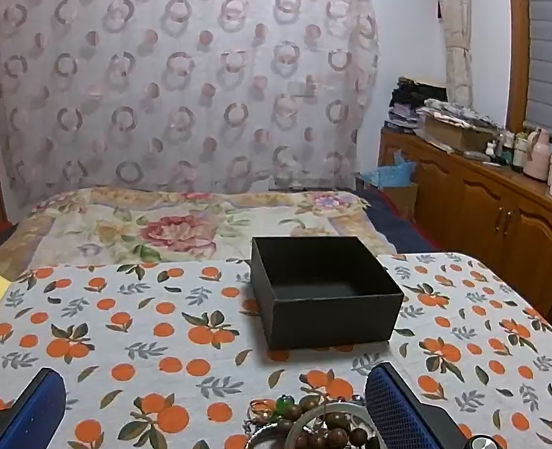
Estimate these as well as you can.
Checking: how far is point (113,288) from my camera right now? 40 centimeters
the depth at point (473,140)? 173 centimeters
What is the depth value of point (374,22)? 209 centimeters
